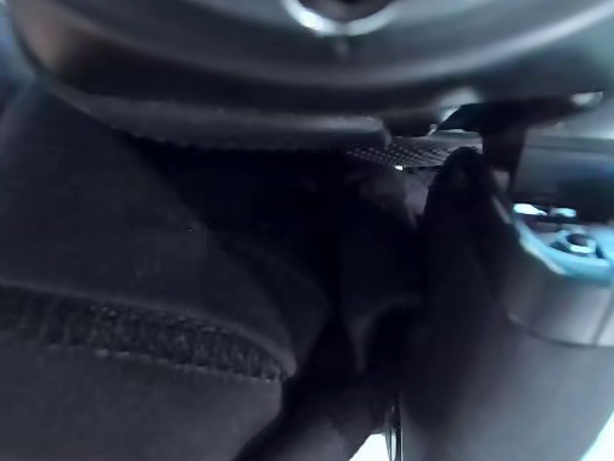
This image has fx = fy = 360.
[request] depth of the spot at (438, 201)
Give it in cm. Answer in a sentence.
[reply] The spot at (438, 201) sits 6.7 centimeters from the camera.
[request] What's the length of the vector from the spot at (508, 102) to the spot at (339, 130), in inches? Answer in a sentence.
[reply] The real-world distance between the spot at (508, 102) and the spot at (339, 130) is approximately 1.1 inches.
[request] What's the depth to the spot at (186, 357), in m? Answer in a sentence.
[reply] Seen from the camera, the spot at (186, 357) lies at a depth of 0.064 meters.
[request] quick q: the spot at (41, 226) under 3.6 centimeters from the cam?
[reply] Nope
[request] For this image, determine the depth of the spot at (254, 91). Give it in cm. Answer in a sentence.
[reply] The depth of the spot at (254, 91) is 5.4 centimeters.
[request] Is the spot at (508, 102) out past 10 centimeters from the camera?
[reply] Nope
